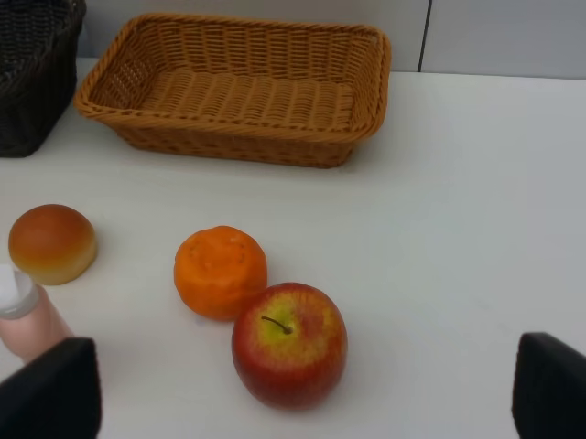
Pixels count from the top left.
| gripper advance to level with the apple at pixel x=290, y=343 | 7.5 in. |
